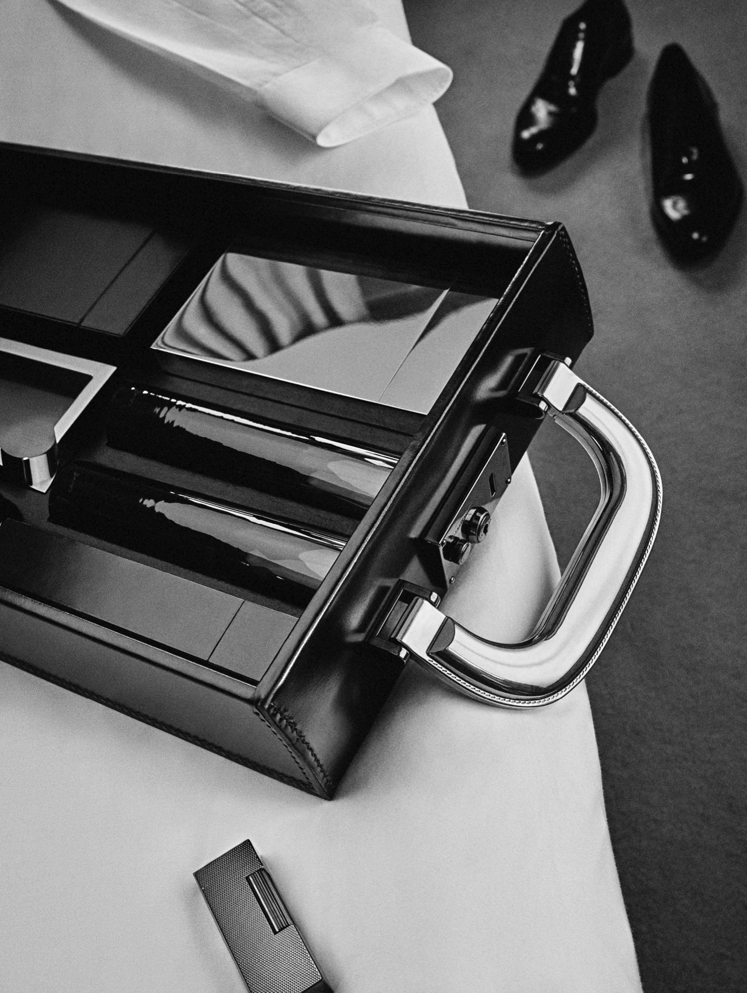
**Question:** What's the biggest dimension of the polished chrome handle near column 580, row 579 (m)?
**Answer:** About 0.146 meters, I think.

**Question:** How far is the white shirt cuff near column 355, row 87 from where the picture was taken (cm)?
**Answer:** About 89.8 centimeters.

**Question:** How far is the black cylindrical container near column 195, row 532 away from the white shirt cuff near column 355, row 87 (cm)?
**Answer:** My estimate is 36.6 centimeters.

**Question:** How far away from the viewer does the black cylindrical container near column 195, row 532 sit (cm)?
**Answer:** About 68.1 centimeters.

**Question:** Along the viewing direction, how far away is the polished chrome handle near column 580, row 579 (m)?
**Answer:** Depth: 0.648 meters.

